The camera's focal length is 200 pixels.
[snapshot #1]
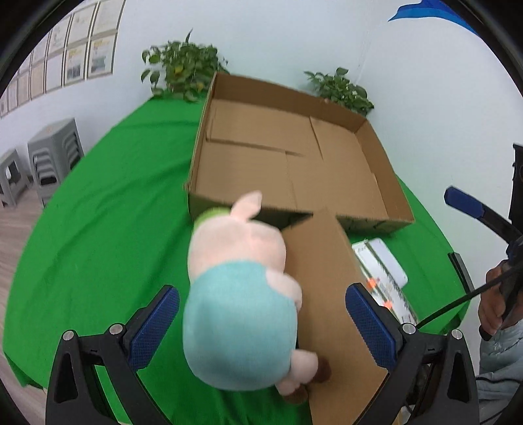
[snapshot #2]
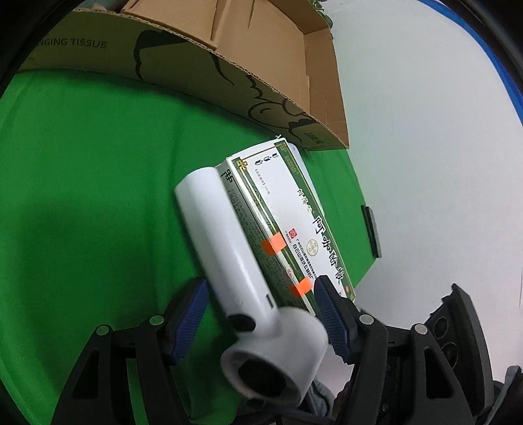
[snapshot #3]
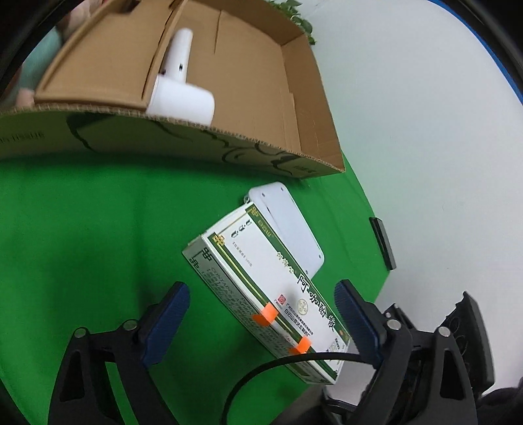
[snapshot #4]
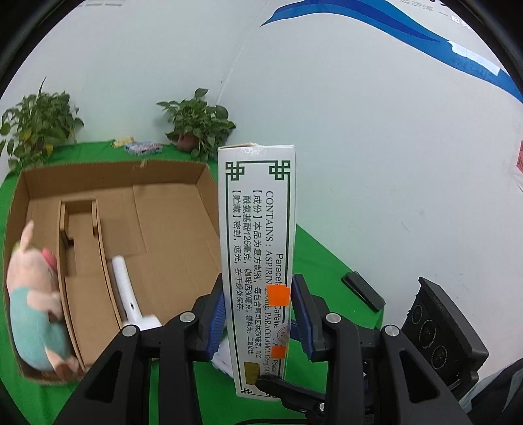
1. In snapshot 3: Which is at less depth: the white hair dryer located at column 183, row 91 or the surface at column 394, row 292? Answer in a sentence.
Comparing the white hair dryer located at column 183, row 91 with the surface at column 394, row 292, the nearer to the camera is the white hair dryer located at column 183, row 91.
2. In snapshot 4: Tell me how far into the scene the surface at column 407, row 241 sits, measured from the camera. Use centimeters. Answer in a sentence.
The camera depth at the surface at column 407, row 241 is 57.2 centimetres.
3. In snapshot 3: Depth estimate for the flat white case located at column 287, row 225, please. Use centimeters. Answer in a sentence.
Relative to the camera, the flat white case located at column 287, row 225 sits at a depth of 20.7 centimetres.
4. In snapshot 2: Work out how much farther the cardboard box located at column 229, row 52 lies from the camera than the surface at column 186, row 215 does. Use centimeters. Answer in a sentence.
Relative to the surface at column 186, row 215, the cardboard box located at column 229, row 52 is further back by 5.9 centimetres.
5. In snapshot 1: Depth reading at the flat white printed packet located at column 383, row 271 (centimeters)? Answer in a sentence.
From the lens, the flat white printed packet located at column 383, row 271 is about 29.2 centimetres away.
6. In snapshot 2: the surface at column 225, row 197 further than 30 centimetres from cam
no
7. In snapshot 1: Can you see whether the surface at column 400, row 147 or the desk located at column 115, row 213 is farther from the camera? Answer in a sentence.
Of the surface at column 400, row 147 and the desk located at column 115, row 213, the more remote from the camera is the surface at column 400, row 147.
